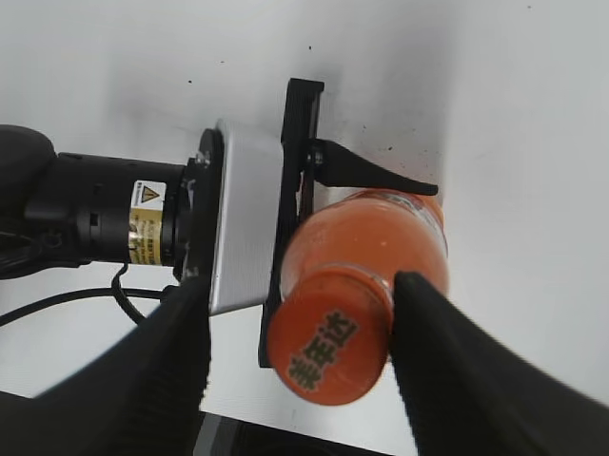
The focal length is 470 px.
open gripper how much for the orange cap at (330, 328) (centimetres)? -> approx. 2.9 cm
